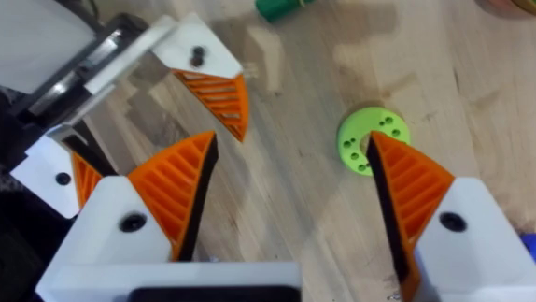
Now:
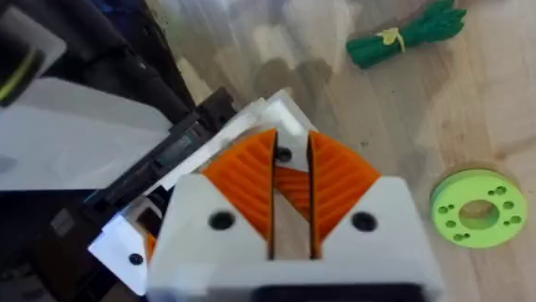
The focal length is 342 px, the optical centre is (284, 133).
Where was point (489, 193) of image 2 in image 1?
[380, 123]
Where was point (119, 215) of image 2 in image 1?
[44, 136]
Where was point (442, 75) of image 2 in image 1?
[335, 27]
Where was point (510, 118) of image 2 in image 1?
[390, 61]
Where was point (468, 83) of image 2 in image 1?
[356, 33]
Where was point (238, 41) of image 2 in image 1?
[156, 3]
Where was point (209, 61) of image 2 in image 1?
hidden
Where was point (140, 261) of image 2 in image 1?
[67, 181]
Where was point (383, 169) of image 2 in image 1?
[296, 117]
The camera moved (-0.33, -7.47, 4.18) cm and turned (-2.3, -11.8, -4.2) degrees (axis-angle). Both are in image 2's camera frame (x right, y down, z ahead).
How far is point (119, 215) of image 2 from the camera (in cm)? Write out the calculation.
Match in image 1: (44, 136)
Lens distortion: small
Without the rotation = (44, 136) rotated by (2.3, 11.8, 4.2) degrees = (138, 109)
Parallax in y = 109 − 215 = -106 px
Pixels from centre = 109 − 133 = -24 px
Depth = (focal length × move down − pixels from centre × move ahead) / parallax = (342 × (-7.47) − (-24) × 4.18) / (-106) = (-2554.74 − (-100.32)) / (-106) = -2454.42 / (-106) = 23.2 cm
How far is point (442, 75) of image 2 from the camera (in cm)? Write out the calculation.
Match in image 1: (335, 27)
Lens distortion: small
Without the rotation = (335, 27) rotated by (2.3, 11.8, 4.2) degrees = (421, 12)
Parallax in y = 12 − 75 = -63 px
Pixels from centre = 12 − 133 = -121 px
Depth = (focal length × move down − pixels from centre × move ahead) / parallax = (342 × (-7.47) − (-121) × 4.18) / (-63) = (-2554.74 − (-505.78)) / (-63) = -2048.96 / (-63) = 32.5 cm
